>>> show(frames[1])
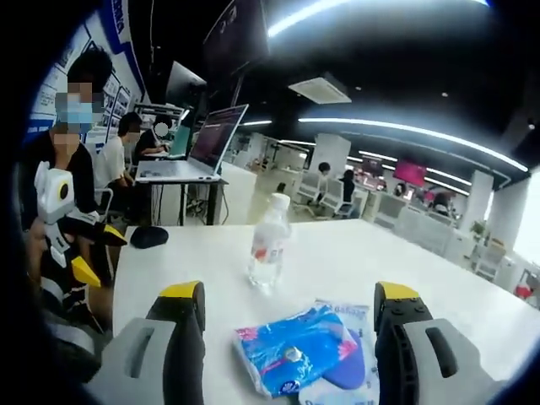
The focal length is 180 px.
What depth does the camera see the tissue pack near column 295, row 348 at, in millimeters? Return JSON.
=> {"result_mm": 147}
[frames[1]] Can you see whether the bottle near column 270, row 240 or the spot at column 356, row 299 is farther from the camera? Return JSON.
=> {"result": "spot at column 356, row 299"}
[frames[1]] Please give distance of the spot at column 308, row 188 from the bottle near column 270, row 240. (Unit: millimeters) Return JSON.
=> {"result_mm": 3438}
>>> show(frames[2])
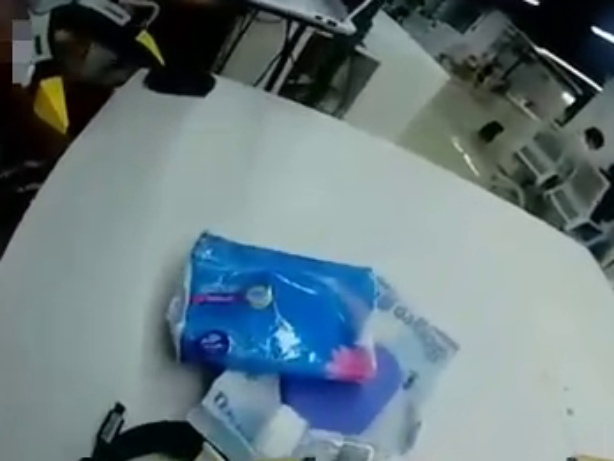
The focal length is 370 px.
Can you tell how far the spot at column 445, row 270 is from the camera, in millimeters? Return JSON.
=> {"result_mm": 441}
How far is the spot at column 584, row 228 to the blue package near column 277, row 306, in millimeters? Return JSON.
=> {"result_mm": 3192}
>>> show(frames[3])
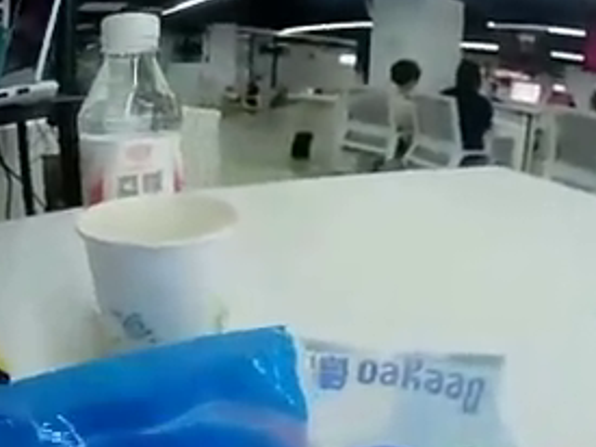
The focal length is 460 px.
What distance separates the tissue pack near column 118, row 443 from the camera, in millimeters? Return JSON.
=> {"result_mm": 99}
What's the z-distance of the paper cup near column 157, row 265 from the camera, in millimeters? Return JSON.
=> {"result_mm": 166}
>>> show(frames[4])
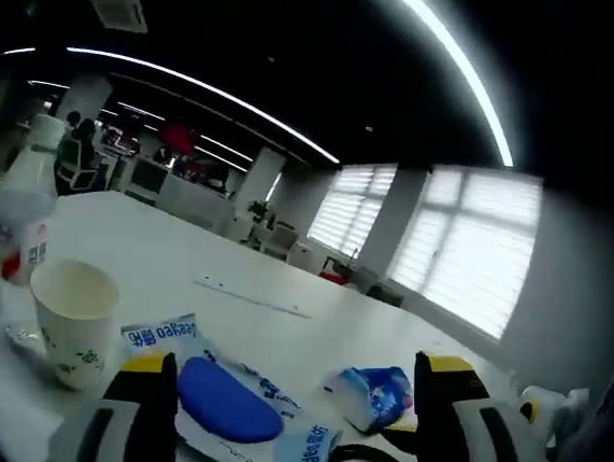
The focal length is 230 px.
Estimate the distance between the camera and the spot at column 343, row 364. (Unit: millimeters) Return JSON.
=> {"result_mm": 359}
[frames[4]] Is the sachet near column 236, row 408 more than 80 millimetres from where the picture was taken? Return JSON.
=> {"result": true}
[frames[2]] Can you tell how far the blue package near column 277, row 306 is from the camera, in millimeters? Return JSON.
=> {"result_mm": 231}
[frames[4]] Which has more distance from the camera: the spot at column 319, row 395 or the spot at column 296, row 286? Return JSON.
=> {"result": "spot at column 296, row 286"}
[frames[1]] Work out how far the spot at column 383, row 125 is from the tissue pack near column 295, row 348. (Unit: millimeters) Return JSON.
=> {"result_mm": 4649}
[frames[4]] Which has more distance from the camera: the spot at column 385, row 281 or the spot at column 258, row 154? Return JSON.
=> {"result": "spot at column 258, row 154"}
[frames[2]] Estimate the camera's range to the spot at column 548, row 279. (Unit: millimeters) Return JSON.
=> {"result_mm": 574}
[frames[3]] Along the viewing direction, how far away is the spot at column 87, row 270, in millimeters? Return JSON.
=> {"result_mm": 336}
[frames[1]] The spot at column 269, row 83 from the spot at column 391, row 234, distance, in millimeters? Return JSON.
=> {"result_mm": 3896}
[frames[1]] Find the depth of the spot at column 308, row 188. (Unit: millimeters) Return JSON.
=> {"result_mm": 3667}
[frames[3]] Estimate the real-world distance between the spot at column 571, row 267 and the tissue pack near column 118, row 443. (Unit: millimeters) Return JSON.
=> {"result_mm": 442}
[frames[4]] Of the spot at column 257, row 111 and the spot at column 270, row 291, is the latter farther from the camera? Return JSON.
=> {"result": false}
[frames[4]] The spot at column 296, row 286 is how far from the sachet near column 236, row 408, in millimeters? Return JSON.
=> {"result_mm": 631}
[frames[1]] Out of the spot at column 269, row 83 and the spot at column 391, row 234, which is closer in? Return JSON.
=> {"result": "spot at column 391, row 234"}
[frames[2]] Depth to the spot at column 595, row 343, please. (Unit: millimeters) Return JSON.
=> {"result_mm": 488}
